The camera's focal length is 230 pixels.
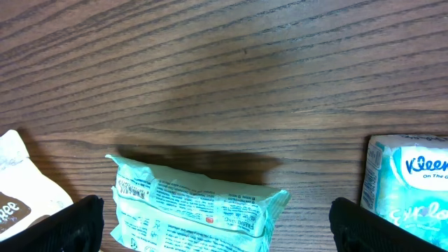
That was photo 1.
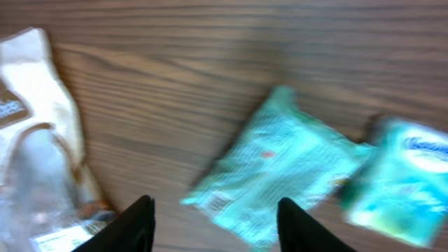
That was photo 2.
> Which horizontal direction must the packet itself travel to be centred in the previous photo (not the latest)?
right
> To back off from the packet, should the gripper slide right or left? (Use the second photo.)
left
